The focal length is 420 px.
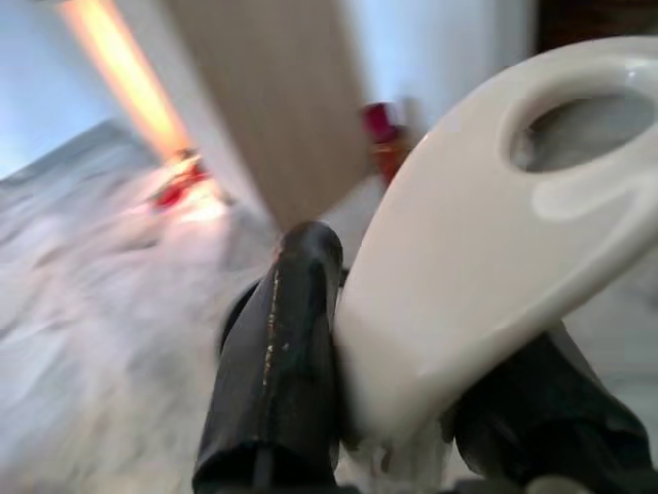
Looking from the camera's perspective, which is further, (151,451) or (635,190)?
(151,451)

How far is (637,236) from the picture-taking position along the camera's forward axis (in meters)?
0.06

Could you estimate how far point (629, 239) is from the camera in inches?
2.52

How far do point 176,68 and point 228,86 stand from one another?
125 millimetres

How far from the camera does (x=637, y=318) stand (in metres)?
0.85

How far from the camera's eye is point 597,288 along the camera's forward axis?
6.8cm

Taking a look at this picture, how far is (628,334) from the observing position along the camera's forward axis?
834mm

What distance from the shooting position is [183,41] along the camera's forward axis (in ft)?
2.85

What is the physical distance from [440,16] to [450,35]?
0.04 metres

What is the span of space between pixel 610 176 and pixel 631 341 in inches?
38.29

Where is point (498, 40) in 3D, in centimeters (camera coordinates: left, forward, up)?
(-35.3, 84.6, 41.2)

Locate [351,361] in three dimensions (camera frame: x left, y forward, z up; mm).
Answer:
(-4, 64, -18)

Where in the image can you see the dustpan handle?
(483, 237)

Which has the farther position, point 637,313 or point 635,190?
point 637,313

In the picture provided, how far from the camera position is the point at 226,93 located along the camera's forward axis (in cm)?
95.8

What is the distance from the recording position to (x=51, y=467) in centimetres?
93.5

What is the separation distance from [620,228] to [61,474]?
1.18m
